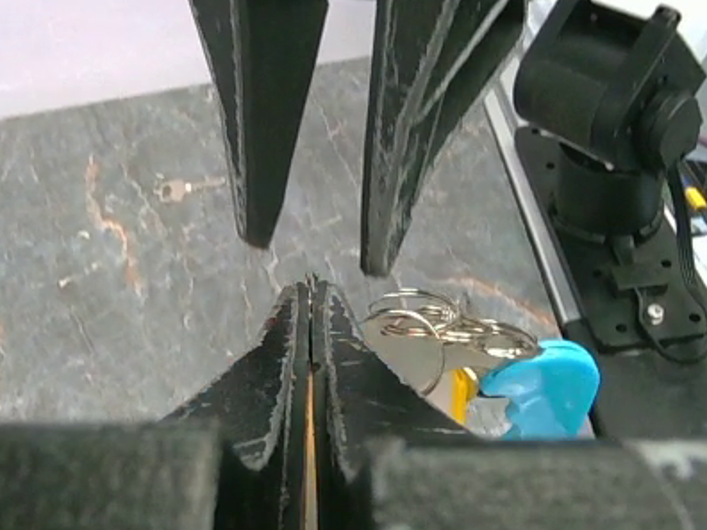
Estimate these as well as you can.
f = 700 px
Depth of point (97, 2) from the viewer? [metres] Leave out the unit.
0.626
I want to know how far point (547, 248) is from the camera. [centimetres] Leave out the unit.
44.8
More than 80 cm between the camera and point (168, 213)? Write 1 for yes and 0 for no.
0
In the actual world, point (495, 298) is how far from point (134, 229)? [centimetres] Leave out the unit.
26.9
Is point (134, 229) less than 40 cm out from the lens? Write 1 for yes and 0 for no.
0
